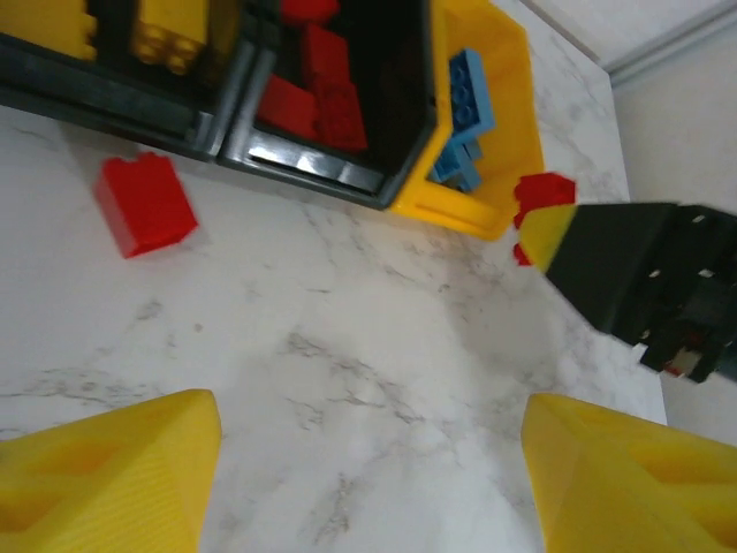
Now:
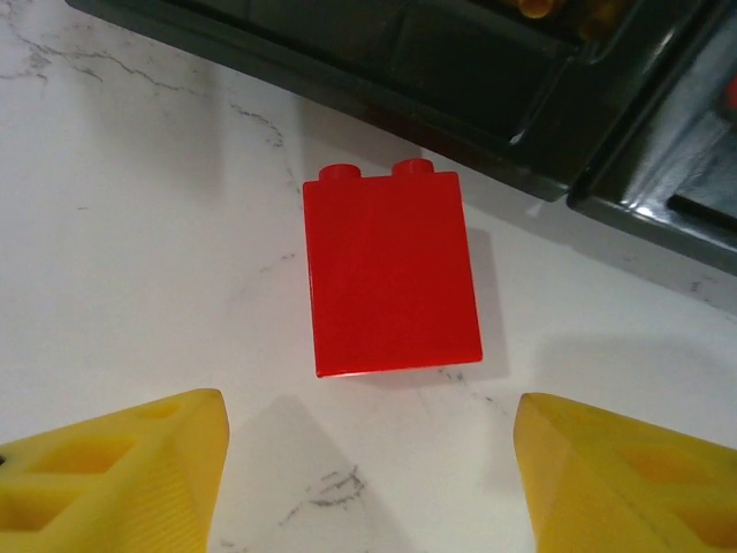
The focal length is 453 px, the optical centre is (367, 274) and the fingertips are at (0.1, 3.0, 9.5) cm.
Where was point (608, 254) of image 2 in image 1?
[241, 183]
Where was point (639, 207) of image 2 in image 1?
[242, 161]
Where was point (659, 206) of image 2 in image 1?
[249, 160]
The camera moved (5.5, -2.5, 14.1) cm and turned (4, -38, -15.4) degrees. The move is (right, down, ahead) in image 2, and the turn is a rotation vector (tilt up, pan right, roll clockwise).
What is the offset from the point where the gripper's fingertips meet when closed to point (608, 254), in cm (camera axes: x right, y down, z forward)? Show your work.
In image 1: (241, 183)
Lens distortion: small, but the parallax is too slight for a reliable depth
Estimated depth ≈ 12.3 cm
Right of the camera = (x - centre x) * depth / focal length = (608 - 367) * 12.3 / 453 = 6.5 cm
Down from the camera = (y - centre y) * depth / focal length = (254 - 274) * 12.3 / 453 = -0.5 cm
Offset = (right, down, depth) - fingertips = (6.5, -0.5, 12.3) - (0.1, 3.0, 9.5) = (6.4, -3.5, 2.8) cm
Between the fingers? no
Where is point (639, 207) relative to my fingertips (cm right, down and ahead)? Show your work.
In image 1: (242, 161)
Lens distortion: too large to triangulate
Estimated depth ≈ 8.9 cm
Right of the camera = (x - centre x) * depth / focal length = (639 - 367) * 8.9 / 453 = 5.3 cm
Down from the camera = (y - centre y) * depth / focal length = (207 - 274) * 8.9 / 453 = -1.3 cm
Offset = (right, down, depth) - fingertips = (5.3, -1.3, 8.9) - (0.1, 3.0, 9.5) = (5.2, -4.3, -0.6) cm
Between the fingers? no
